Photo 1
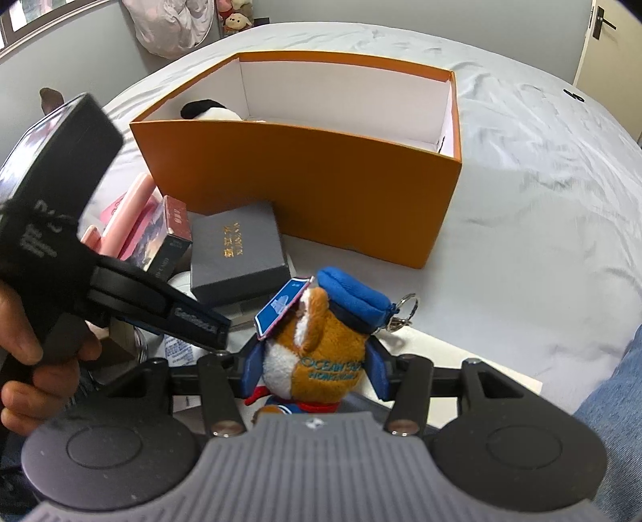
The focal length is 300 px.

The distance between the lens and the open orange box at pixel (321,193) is 9.0 inches.
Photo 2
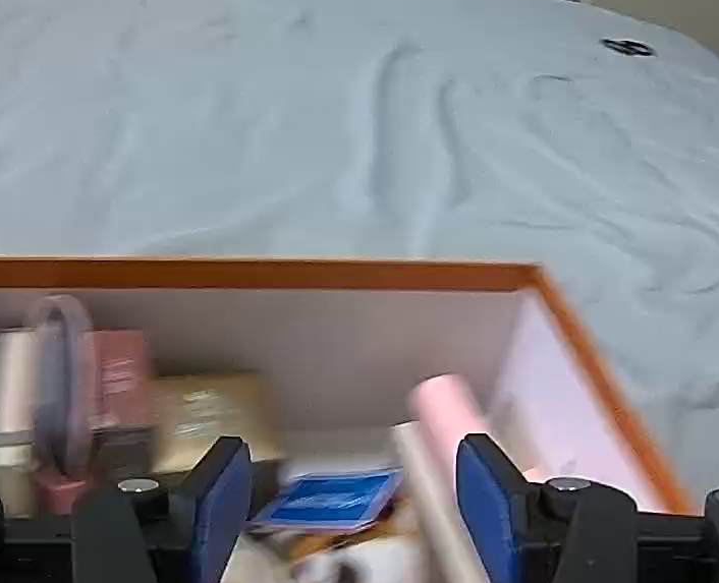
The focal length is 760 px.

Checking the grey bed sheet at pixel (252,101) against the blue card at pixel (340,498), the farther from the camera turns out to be the grey bed sheet.
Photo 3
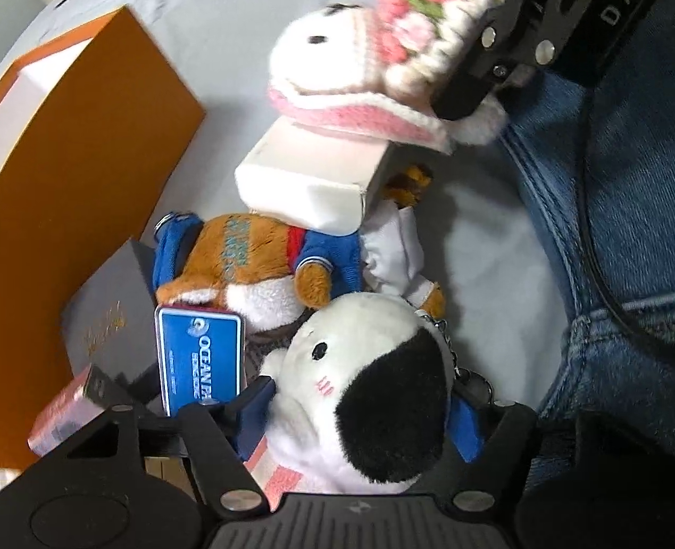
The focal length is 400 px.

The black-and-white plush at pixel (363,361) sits 4.8 inches from the camera.
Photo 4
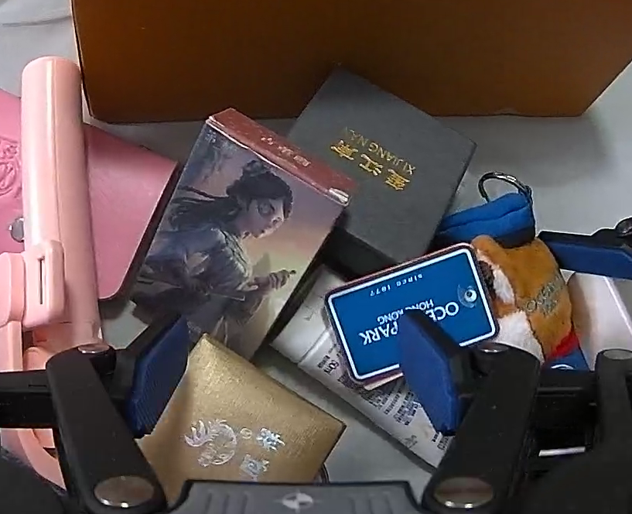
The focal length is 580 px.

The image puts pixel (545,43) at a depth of 10.2 inches.
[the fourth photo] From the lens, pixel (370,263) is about 8.9 inches away.
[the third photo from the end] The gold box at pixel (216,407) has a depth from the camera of 13.1 inches.
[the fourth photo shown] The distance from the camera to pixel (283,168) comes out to 7.6 inches.
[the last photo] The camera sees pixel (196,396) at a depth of 7.2 inches.
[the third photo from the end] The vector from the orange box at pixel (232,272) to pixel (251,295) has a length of 0.6 inches.
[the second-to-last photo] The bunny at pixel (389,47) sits 5.8 inches from the camera.
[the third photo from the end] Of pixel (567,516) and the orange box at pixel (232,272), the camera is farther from the orange box at pixel (232,272).
